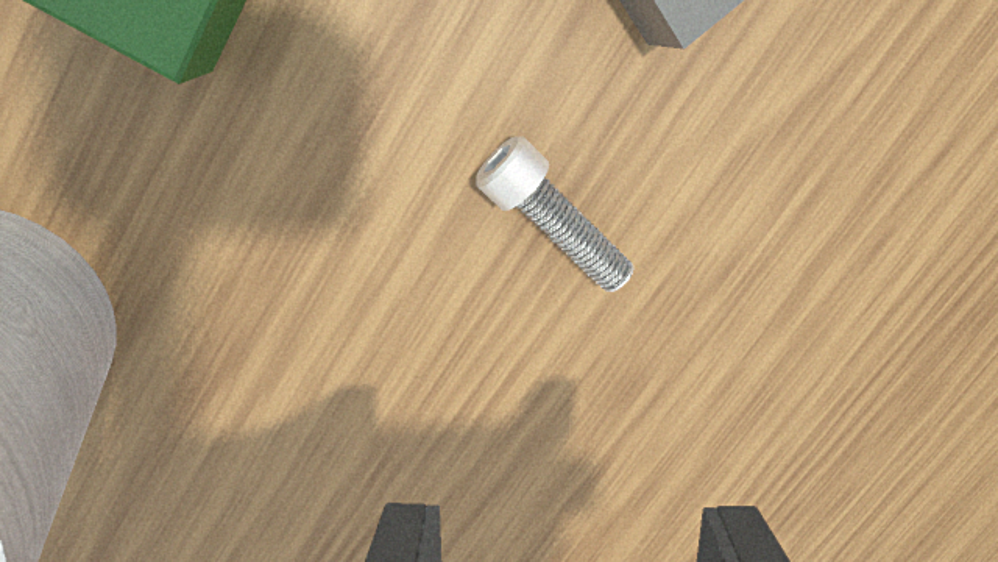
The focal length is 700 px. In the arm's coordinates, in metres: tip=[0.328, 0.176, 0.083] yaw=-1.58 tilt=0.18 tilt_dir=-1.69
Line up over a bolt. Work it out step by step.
Bolt: at (551, 211)
Where the gripper would land: (492, 334)
Offset right in the image ≈ 0.013 m
Offset up in the image ≈ 0.036 m
Image right, in the arm's axes = (cos(yaw), sin(yaw)) = (cos(-1.58), sin(-1.58)) = (-0.009, -1.000)
Image up, in the arm's axes = (-sin(yaw), cos(yaw)) = (1.000, -0.009)
Move = offset right × image right + offset up × image up = 0.013 × (-0.009, -1.000) + 0.036 × (1.000, -0.009) = (0.036, -0.013) m
New position = tip + move = (0.328, 0.176) + (0.036, -0.013) = (0.364, 0.163) m
Distance to move = √(0.036² + (-0.013)²) = 0.038 m
Lined up before the move (within 0.02 m)? 0.038 ≥ 0.02, so no
